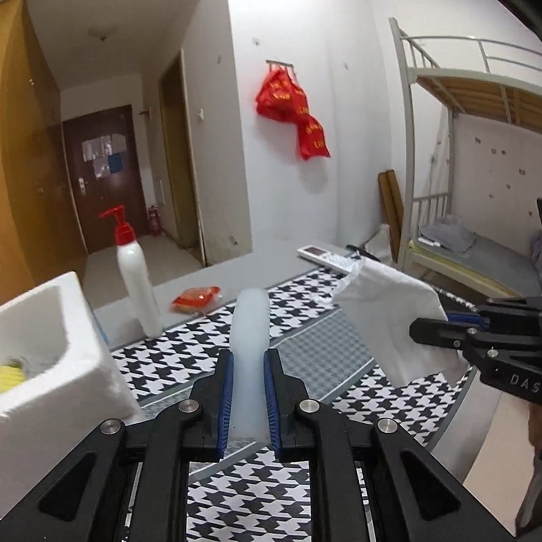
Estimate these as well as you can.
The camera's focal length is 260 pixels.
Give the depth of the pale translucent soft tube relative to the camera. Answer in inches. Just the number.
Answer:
5.6
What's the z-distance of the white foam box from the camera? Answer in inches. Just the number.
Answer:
3.8
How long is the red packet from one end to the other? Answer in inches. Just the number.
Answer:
3.1
